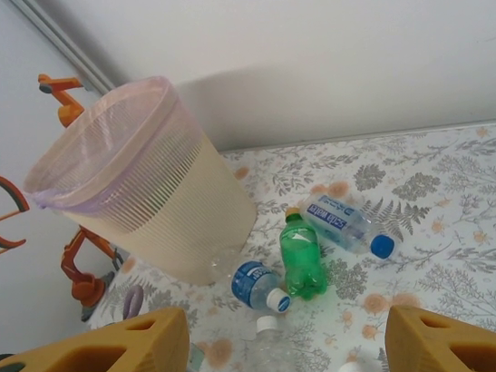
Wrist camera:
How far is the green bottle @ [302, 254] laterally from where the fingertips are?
Just about 2.6 centimetres right.
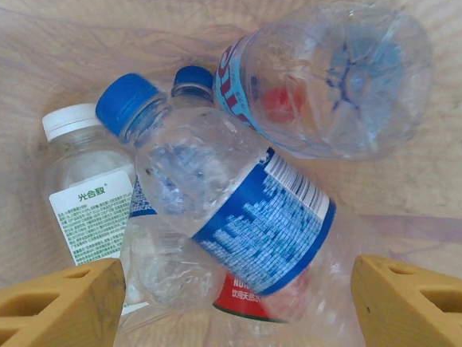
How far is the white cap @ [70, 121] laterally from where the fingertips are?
Just about 10.9 centimetres left.
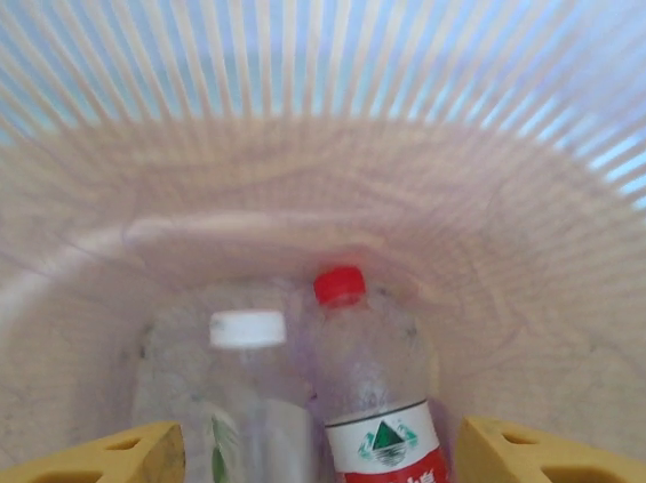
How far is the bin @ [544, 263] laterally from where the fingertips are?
Just about 8.6 centimetres right.
